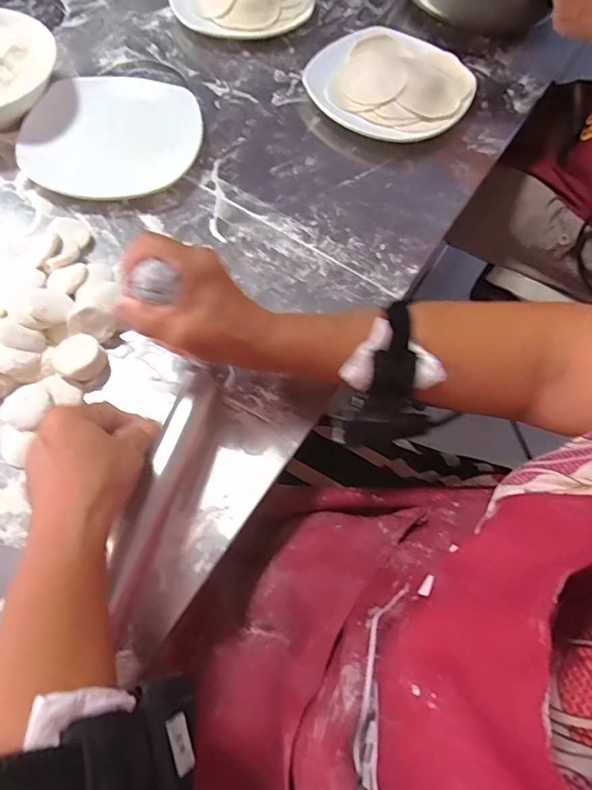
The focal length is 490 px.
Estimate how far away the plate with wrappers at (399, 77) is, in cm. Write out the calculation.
Edges: (314, 56), (463, 116)
Real size ≈ 18.8 cm
Size in pixels = √((463 - 314)² + (116 - 56)²) = 161 px
Depth = focal length × real size / size in pixels = 490 × 18.8 / 161 = 57.2 cm
